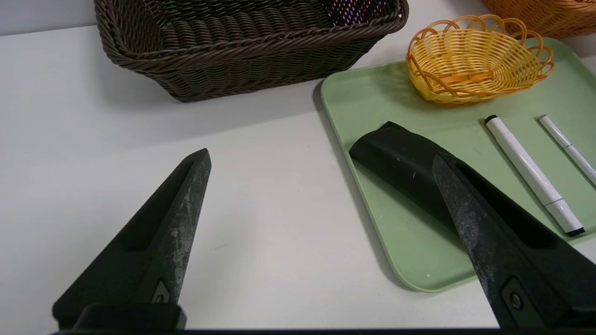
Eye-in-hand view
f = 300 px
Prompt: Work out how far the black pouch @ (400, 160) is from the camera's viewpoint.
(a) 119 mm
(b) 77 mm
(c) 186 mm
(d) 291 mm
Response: d

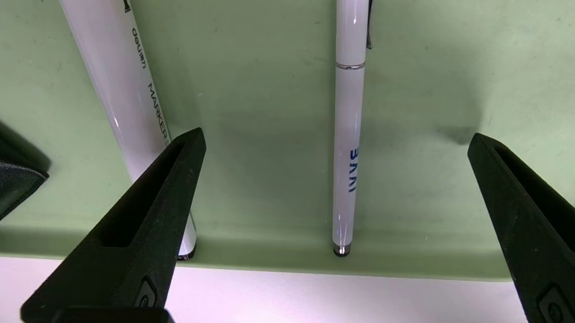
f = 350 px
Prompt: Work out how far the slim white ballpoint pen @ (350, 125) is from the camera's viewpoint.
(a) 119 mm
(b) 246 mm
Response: a

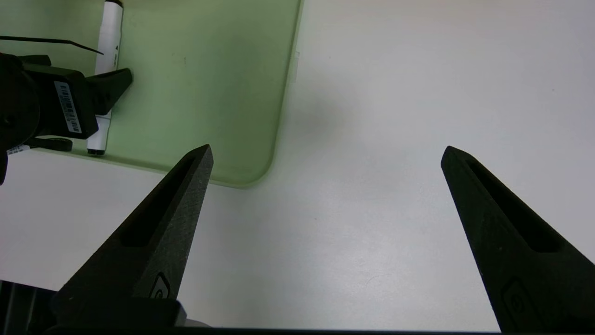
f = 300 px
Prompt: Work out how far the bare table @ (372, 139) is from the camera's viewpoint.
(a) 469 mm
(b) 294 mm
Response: b

